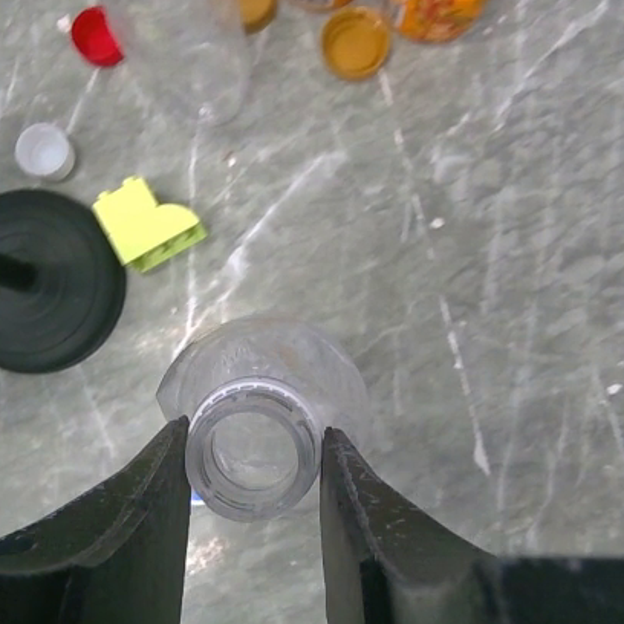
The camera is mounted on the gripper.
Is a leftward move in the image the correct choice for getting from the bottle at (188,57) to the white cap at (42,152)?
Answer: yes
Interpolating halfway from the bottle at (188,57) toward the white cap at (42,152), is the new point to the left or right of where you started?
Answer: left
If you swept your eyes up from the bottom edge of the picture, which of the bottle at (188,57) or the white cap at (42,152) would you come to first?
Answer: the white cap
